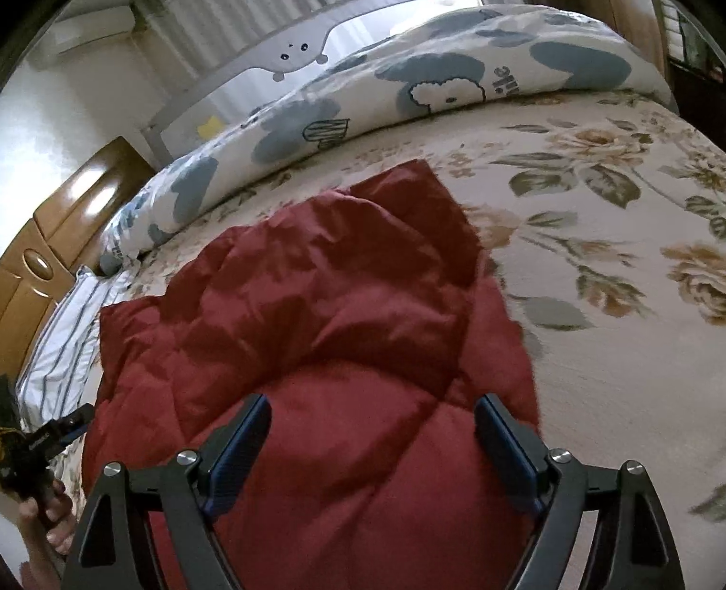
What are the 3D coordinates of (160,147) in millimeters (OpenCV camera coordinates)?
(-1134, -847, 1204)

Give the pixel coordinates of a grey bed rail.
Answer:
(290, 54)

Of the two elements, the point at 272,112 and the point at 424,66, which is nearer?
the point at 424,66

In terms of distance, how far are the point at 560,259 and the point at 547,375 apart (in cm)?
11.1

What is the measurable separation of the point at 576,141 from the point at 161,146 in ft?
5.910

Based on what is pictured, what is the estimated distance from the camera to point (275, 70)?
39.52 inches

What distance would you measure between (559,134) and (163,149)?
1765mm

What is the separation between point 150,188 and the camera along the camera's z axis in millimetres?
840

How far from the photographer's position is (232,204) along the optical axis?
0.673m

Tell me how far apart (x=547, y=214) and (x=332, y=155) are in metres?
0.467

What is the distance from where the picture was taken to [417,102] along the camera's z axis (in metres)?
0.513

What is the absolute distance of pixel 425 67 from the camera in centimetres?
48.4

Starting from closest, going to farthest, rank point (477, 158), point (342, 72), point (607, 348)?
point (607, 348)
point (477, 158)
point (342, 72)

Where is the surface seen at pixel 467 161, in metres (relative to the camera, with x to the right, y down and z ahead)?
(0.145, -0.191, 0.367)

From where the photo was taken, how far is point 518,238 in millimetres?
249

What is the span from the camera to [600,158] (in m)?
0.273

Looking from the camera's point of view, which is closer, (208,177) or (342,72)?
(342,72)

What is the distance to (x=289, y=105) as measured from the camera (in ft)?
1.946
